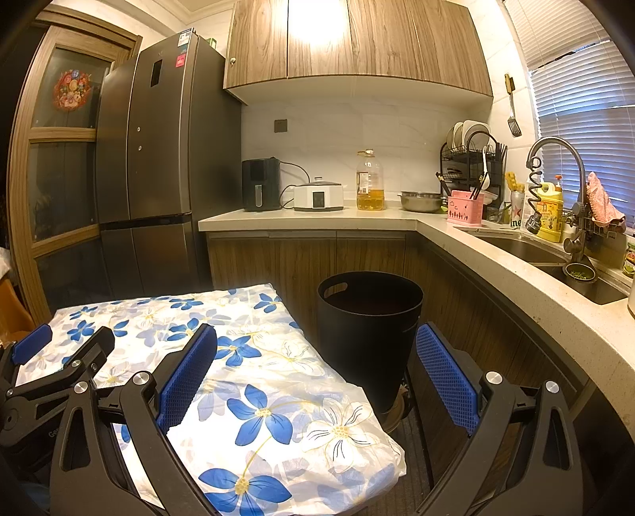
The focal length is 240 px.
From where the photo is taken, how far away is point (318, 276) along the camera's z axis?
3.515 feet

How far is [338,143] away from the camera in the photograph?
140.6cm

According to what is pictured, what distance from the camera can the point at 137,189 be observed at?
901 millimetres

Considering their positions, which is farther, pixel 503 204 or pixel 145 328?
pixel 503 204

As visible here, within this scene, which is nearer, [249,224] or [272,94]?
[249,224]

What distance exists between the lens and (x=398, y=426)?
0.62 m

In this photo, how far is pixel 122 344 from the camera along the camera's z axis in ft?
1.20

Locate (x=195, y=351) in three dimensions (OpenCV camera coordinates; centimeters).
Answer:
(-5.1, 3.9, 8.9)

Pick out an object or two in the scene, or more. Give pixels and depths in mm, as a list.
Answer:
- bin (369, 318): 390 mm

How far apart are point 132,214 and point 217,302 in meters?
0.79

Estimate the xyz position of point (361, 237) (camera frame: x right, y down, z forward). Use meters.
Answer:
(0.190, -0.094, 1.006)

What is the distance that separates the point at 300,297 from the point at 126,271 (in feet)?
3.19

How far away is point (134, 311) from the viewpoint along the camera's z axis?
498mm

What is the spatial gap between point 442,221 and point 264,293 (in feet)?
2.57

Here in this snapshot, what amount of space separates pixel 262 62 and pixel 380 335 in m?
1.38

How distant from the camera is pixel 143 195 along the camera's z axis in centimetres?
90.7

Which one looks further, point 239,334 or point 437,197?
point 437,197

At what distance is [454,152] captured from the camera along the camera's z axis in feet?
3.77
